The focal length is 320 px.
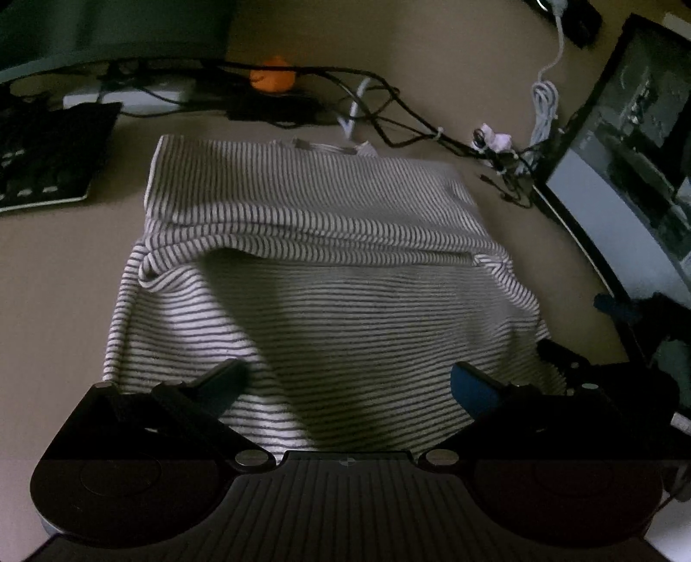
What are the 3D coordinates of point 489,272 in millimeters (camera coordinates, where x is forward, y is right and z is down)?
(245, 118, -11)

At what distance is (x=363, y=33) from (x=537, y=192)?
360 mm

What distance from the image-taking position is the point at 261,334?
155 millimetres

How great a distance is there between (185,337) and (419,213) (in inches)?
7.34

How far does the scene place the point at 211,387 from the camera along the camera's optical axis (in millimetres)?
104

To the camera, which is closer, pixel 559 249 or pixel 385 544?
pixel 385 544

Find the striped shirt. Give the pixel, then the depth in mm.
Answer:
(319,276), 195 mm

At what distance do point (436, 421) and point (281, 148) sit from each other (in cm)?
21.5

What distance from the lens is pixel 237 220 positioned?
0.171 m

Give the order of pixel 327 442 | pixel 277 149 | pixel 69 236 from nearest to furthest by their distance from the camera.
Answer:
1. pixel 327 442
2. pixel 69 236
3. pixel 277 149

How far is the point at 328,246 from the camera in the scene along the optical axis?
0.196 m

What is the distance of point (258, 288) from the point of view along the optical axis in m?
0.175

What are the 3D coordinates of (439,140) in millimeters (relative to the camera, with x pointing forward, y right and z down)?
(416, 135, -207)

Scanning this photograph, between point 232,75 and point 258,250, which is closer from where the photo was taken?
point 258,250

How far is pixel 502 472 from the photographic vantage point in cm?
5.2

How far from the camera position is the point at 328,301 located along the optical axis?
0.620 feet

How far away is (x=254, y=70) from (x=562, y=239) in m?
0.481

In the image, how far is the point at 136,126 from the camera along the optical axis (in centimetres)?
26.1
